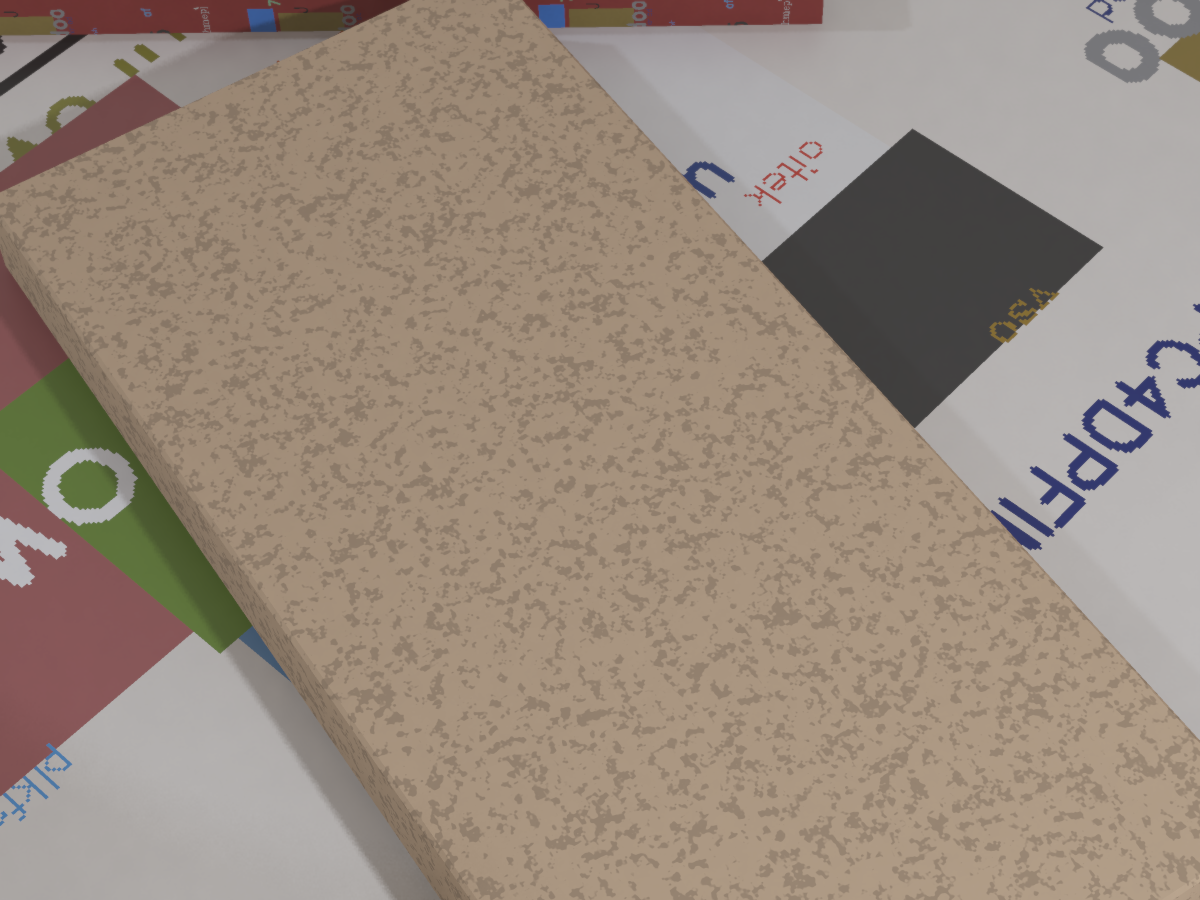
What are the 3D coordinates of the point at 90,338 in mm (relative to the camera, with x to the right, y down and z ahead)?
(-98, -21, 505)

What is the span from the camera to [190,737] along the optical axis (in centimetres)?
47.9

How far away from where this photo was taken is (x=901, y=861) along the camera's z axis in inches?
17.17

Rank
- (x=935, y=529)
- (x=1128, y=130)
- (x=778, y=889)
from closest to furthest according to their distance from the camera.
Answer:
(x=778, y=889) < (x=935, y=529) < (x=1128, y=130)

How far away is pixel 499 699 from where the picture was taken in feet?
1.496

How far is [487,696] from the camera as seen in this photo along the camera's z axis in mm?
456

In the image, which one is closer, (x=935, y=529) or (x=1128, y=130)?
(x=935, y=529)

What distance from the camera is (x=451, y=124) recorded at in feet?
1.759

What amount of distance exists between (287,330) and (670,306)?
0.074 metres

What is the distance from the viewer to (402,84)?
543mm

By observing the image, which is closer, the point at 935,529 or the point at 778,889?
the point at 778,889

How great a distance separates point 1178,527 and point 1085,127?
0.340 feet

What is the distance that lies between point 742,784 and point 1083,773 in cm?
5.8

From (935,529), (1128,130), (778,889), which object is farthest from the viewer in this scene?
(1128,130)

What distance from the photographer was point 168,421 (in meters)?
0.493

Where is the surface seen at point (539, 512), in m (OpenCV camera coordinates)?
(-0.011, 0.011, 0.479)

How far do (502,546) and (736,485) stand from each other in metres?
0.044

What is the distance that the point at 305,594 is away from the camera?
18.50 inches

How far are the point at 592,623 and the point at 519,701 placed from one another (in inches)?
0.79

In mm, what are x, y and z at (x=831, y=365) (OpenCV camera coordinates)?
(44, -16, 497)

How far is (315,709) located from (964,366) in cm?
14.7

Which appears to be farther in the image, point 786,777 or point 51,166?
point 51,166

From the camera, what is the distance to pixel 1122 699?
1.487 feet
